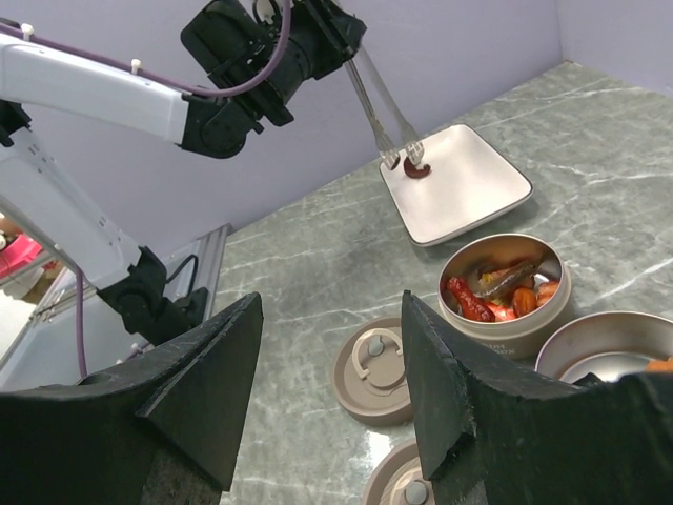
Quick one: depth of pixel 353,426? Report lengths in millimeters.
Roughly 392 millimeters.
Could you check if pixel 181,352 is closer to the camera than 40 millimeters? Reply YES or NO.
NO
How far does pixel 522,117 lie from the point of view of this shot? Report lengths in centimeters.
64.9 centimeters from the camera.
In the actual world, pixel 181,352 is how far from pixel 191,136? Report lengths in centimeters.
About 39.5 centimeters, straight-line.
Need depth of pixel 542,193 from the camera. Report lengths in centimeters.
About 50.3 centimeters from the camera.
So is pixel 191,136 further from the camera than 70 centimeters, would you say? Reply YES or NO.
NO
